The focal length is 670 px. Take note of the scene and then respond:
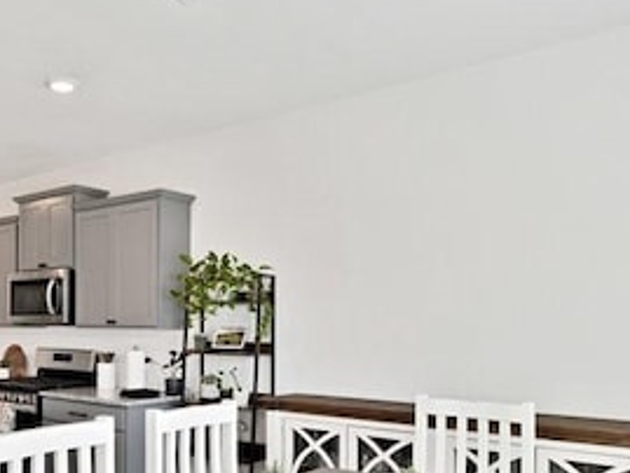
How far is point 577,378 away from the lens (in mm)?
3389

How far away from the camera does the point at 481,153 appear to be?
149 inches

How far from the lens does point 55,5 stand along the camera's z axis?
2.84 metres

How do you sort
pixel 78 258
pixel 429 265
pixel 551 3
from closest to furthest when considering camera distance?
1. pixel 551 3
2. pixel 429 265
3. pixel 78 258

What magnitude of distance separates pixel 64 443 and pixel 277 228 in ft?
8.67

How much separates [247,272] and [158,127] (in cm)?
125

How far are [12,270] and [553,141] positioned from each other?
413 centimetres

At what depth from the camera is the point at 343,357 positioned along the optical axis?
400 centimetres

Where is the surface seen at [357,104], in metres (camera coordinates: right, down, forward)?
(0.21, -0.74, 4.17)

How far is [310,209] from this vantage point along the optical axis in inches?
167

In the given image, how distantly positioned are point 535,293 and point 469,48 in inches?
48.5

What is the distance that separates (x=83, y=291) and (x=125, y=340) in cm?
50

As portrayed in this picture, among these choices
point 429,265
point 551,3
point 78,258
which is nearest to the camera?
point 551,3

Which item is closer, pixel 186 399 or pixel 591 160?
pixel 591 160

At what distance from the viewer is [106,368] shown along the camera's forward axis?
4.36 metres

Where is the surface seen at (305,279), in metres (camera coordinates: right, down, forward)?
(-0.08, 0.28, 4.20)

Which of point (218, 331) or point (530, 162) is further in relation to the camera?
point (218, 331)

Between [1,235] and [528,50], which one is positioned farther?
[1,235]

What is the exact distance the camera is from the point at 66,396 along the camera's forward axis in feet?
14.2

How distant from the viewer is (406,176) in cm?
397

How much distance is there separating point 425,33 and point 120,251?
2.48 metres

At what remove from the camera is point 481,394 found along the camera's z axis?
11.7 ft

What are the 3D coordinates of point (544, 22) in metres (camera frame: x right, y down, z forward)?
(0.96, -0.91, 3.38)
